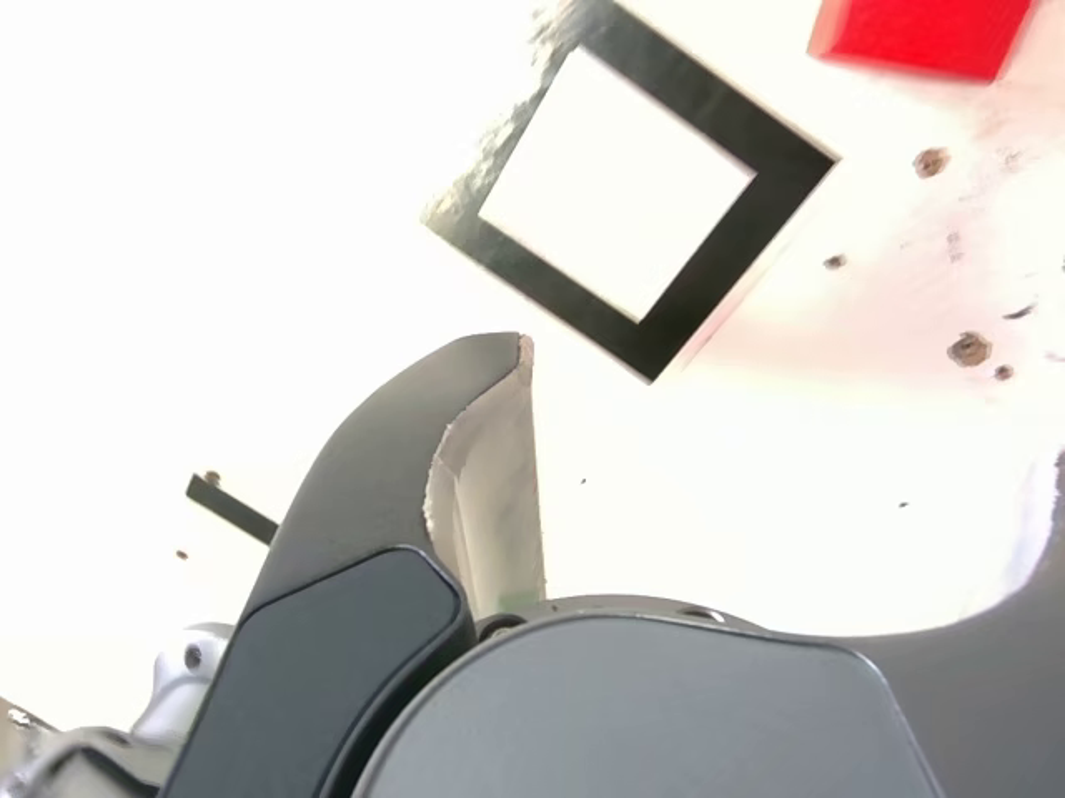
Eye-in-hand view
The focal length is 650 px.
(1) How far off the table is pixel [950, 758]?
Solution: around 7.5 inches
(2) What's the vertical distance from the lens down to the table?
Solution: around 9.0 inches
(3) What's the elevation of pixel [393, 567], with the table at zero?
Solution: around 7.0 inches
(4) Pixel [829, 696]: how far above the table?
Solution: around 7.4 inches
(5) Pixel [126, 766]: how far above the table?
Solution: around 3.0 inches
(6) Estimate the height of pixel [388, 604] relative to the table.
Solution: around 7.2 inches
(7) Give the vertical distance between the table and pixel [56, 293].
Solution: around 0.0 inches
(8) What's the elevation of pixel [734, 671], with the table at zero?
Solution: around 7.4 inches
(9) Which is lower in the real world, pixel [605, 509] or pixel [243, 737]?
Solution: pixel [605, 509]
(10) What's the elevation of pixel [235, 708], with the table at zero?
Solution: around 7.7 inches
